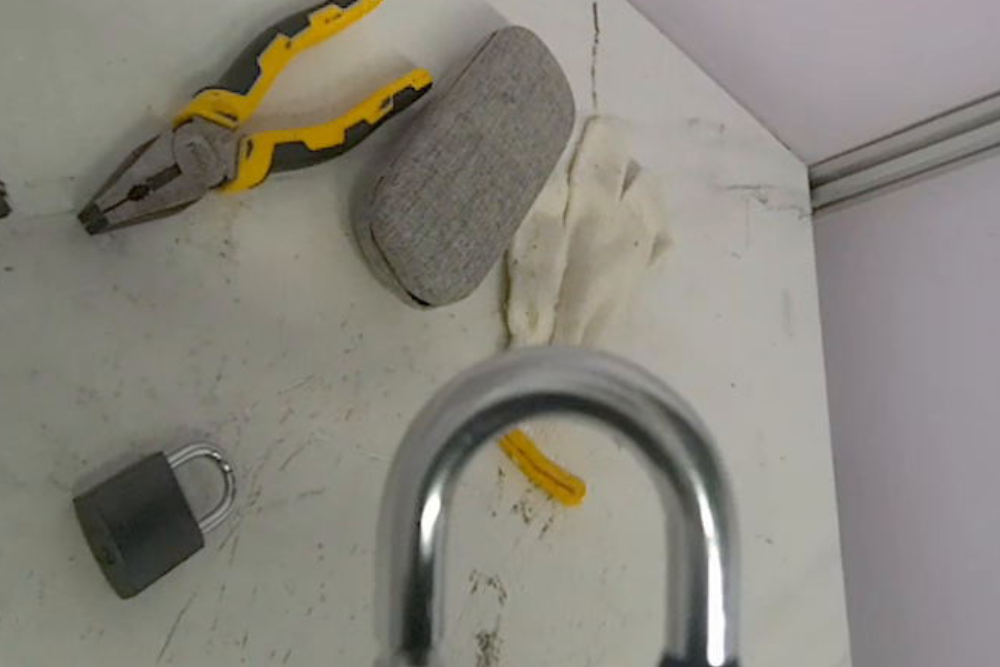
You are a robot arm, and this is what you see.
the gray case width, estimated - 6.0 centimetres
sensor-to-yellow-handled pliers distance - 35.3 centimetres
